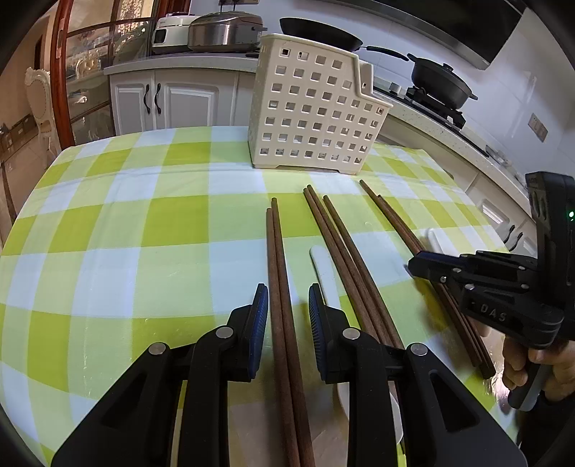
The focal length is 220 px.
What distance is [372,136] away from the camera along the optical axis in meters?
0.229

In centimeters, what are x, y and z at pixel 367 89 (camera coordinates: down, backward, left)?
(-18.9, -22.3, -9.9)

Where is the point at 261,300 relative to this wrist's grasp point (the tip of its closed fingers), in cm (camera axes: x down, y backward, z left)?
(-0.3, 2.4, 1.4)

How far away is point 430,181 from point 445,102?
0.457 meters

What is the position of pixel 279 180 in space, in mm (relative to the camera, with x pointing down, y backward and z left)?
(-60, -229, 11)

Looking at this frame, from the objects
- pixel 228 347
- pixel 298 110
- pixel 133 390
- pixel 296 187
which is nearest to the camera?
pixel 133 390

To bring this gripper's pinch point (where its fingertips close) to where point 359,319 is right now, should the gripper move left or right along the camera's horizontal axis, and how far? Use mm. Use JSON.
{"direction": "right", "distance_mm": 49}

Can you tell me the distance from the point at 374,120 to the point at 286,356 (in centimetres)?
24.8

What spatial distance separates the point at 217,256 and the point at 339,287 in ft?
0.300

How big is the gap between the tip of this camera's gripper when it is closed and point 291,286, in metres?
0.020

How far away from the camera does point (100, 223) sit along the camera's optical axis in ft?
0.469

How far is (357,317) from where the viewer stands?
0.144m

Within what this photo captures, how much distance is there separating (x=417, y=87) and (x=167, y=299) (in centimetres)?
87.5

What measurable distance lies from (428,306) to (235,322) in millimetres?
164

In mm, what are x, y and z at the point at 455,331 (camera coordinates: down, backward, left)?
(86, -147, -153)

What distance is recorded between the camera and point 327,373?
0.210 ft

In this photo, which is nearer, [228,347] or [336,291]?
[228,347]

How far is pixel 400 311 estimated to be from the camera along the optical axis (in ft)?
0.501

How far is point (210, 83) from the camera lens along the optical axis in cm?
52.8

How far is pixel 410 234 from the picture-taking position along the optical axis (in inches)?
8.58

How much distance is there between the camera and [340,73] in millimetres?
163

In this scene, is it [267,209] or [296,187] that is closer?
[267,209]

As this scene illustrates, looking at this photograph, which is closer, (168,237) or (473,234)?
(168,237)

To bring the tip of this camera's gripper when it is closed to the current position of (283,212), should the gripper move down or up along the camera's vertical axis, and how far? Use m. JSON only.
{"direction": "up", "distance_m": 0.057}

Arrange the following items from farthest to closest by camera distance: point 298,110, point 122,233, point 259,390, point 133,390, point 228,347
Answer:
point 298,110 → point 122,233 → point 259,390 → point 228,347 → point 133,390

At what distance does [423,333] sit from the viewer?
142mm

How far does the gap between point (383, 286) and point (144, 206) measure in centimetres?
21.8
